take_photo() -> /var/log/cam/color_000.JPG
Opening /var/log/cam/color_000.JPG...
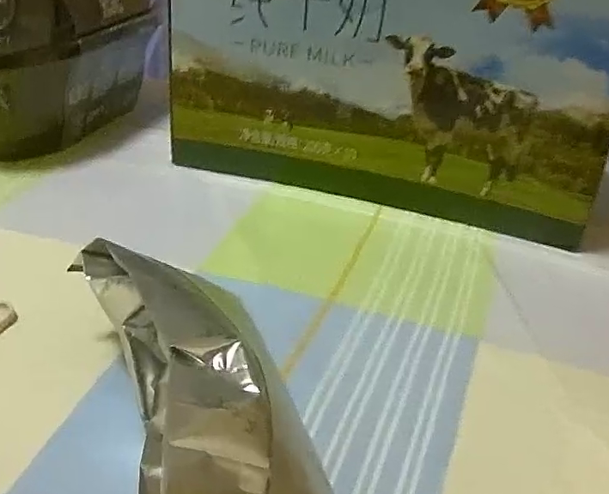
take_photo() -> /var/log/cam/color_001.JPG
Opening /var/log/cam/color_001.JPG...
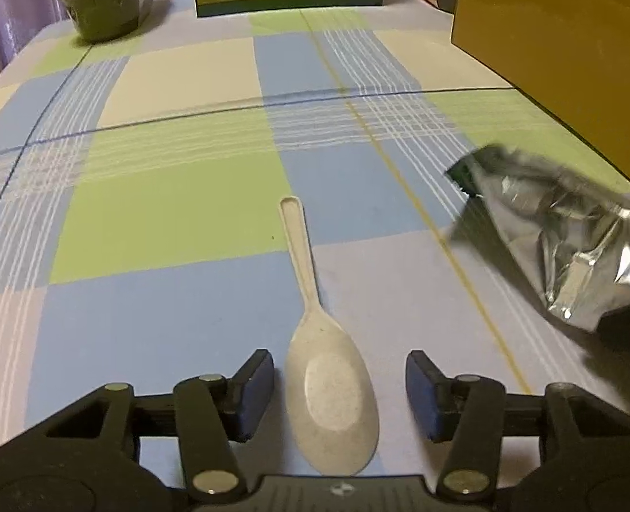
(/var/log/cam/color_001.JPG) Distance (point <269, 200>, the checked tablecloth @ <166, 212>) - 6.2cm
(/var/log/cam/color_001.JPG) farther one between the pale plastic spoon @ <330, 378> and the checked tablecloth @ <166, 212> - the checked tablecloth
